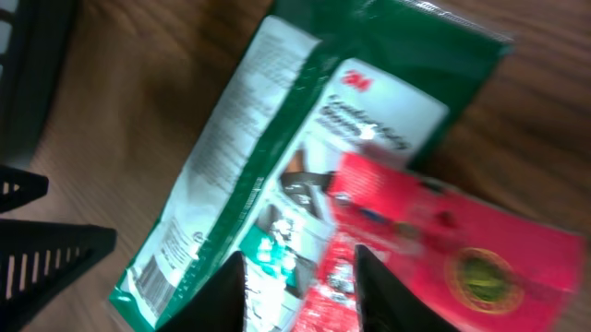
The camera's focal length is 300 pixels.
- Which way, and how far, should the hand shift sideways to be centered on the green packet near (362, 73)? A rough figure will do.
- right: 0.04 metres
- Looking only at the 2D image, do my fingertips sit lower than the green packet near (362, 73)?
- yes
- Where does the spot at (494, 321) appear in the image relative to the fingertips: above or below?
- below
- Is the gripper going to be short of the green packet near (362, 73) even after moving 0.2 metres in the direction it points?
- no
